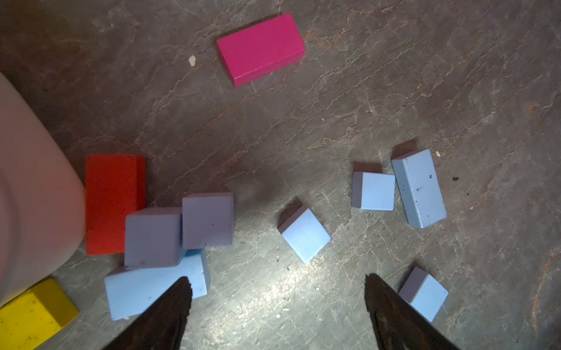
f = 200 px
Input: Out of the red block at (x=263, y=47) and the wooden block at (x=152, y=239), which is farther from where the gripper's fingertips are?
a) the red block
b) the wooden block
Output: a) the red block
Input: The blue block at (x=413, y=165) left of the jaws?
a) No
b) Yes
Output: a) No
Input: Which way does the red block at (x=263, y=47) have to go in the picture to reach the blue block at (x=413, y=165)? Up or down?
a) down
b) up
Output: a) down
